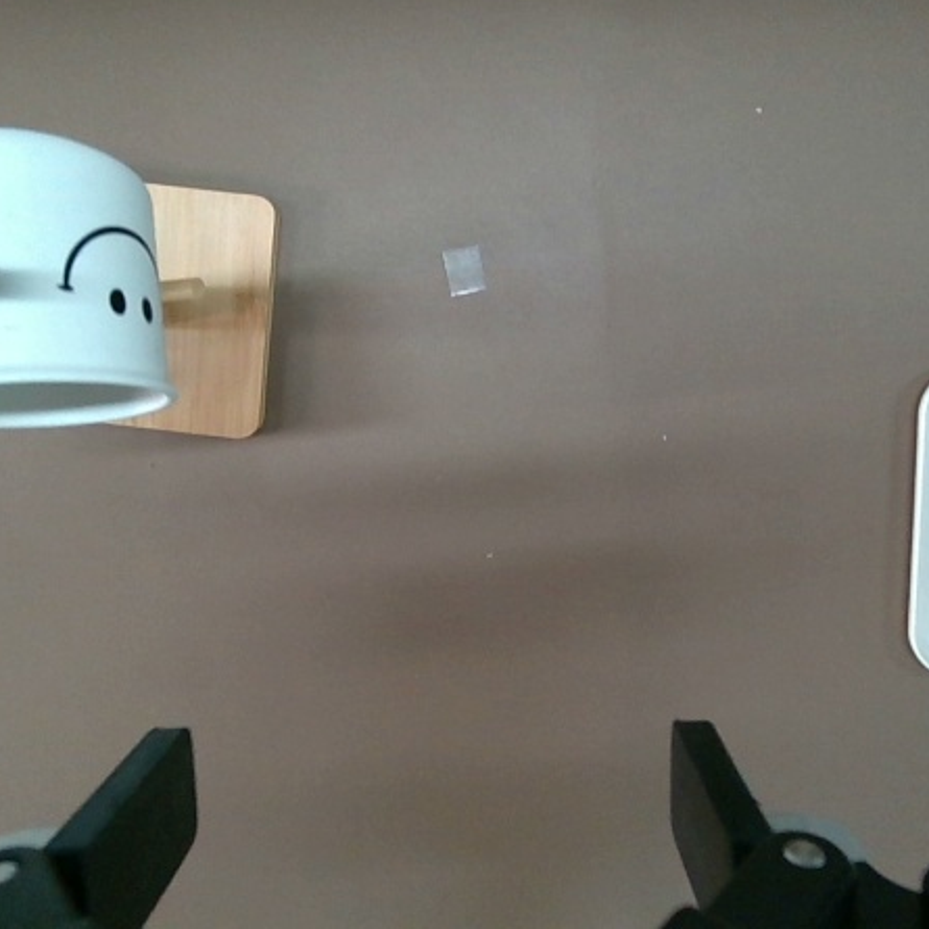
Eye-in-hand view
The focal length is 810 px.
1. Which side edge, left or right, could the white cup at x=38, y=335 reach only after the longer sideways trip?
Right
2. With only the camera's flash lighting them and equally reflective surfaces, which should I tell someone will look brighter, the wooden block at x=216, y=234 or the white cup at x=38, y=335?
The white cup
